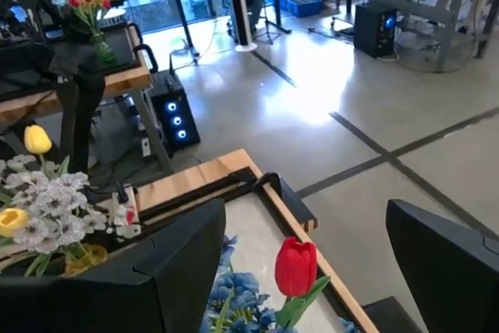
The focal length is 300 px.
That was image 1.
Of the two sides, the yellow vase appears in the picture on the left.
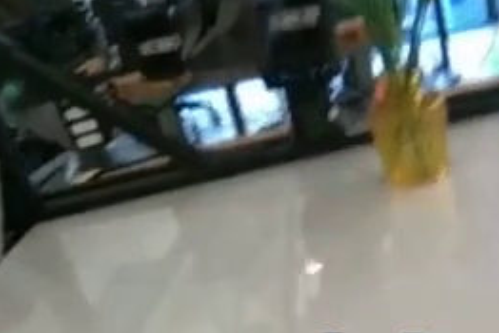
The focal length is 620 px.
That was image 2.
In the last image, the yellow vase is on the right.
